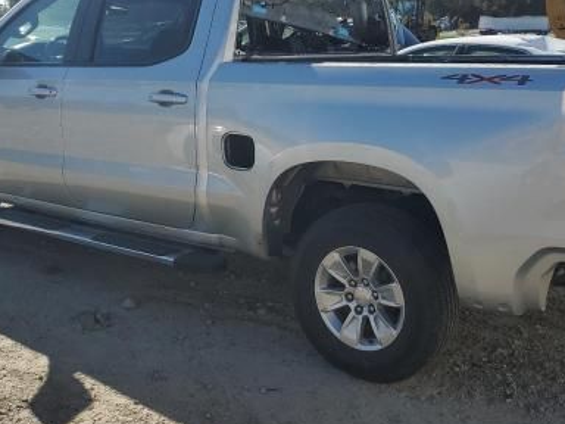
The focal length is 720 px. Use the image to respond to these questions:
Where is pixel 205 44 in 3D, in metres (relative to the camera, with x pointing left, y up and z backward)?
(0.43, 0.93, -3.94)

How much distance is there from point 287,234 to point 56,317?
60.0 inches

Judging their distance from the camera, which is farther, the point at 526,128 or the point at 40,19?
the point at 40,19

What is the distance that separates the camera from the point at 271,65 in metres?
3.65

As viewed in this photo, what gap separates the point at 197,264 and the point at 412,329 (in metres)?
1.27

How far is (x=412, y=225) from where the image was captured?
333 cm

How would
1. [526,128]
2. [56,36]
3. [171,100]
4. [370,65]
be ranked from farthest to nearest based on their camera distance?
[56,36]
[171,100]
[370,65]
[526,128]

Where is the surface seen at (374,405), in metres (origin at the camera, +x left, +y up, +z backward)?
(-0.43, -0.89, -3.35)

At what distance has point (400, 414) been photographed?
129 inches

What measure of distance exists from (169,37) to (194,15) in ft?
0.67

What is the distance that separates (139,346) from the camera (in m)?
4.02

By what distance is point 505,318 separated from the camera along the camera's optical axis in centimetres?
422

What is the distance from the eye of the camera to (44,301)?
4674 mm

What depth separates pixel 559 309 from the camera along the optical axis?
4.35 metres

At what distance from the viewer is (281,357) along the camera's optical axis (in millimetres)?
3853

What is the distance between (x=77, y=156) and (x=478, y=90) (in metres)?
2.70

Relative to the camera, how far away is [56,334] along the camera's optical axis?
13.8 ft

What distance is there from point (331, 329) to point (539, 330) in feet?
4.27

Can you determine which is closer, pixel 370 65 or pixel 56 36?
pixel 370 65

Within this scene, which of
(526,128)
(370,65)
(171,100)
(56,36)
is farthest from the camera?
(56,36)

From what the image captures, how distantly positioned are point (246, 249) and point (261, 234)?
183 millimetres

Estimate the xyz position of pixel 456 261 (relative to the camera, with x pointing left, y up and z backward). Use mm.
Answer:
(-770, -217, -3147)
